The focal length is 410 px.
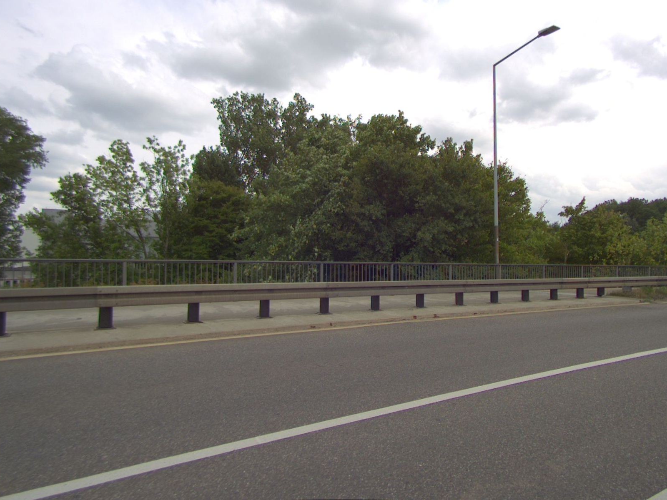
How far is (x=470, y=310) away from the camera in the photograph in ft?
31.8

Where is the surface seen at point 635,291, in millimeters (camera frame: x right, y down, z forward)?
(10347, 1376, 13814)

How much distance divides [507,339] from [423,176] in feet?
35.8

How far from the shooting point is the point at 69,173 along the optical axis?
114ft

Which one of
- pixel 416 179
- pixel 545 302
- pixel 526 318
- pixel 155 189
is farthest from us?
pixel 155 189

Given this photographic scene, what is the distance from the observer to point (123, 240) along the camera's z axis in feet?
117

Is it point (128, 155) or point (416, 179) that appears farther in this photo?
point (128, 155)

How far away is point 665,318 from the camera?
9101 millimetres

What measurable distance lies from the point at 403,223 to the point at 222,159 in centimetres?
2981

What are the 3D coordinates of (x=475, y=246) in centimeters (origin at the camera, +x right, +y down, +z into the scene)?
(632, -13, 1804)

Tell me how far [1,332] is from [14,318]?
1.31 meters

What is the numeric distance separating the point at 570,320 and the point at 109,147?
37.1m

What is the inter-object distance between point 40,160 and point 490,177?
88.1 metres

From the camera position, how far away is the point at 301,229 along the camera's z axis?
16566 millimetres

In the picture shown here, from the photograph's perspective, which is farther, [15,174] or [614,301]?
[15,174]

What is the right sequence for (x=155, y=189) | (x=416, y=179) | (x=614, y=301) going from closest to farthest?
(x=614, y=301) < (x=416, y=179) < (x=155, y=189)

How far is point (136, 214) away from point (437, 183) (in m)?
27.7

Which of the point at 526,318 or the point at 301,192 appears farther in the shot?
the point at 301,192

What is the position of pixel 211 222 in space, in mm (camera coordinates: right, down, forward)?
(-10832, -2329, 36906)

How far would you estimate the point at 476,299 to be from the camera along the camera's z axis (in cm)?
1112

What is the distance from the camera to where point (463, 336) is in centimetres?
685

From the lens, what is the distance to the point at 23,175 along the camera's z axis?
265 ft

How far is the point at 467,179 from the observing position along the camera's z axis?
19.7m
